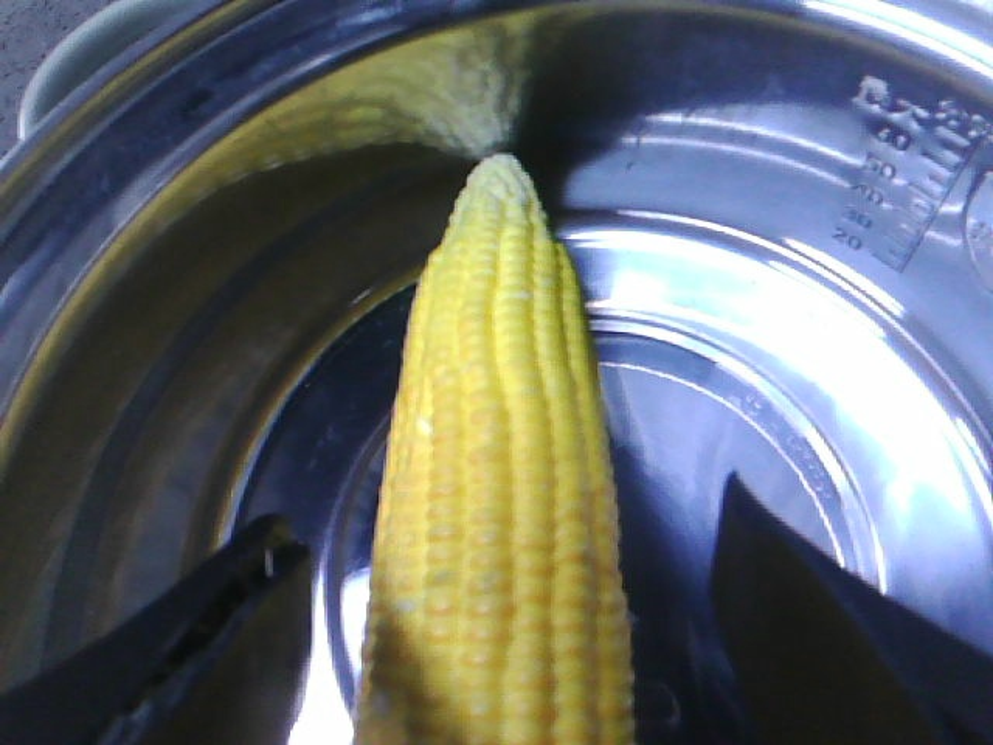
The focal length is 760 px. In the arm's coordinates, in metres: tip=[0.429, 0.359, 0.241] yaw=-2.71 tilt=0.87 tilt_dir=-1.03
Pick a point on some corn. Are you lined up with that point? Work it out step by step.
Corn: pixel (498, 637)
Going straight down, the gripper lands at: (542, 619)
Gap right in the picture ≈ -0.009 m
Gap up in the picture ≈ -0.003 m
Picture right, in the arm's axes = (cos(yaw), sin(yaw)) = (cos(-2.71), sin(-2.71)) = (-0.908, -0.418)
Picture up, in the arm's axes = (-sin(yaw), cos(yaw)) = (0.418, -0.908)
Move = gap right × picture right + gap up × picture up = -0.009 × (-0.908, -0.418) + (-0.003) × (0.418, -0.908) = (0.007, 0.006) m
Target = tip + move = (0.429, 0.359) + (0.007, 0.006) = (0.436, 0.365) m
Length of the move = √(0.007² + 0.006²) = 0.009 m
Lined up (within 0.02 m)? 0.009 < 0.02, so yes
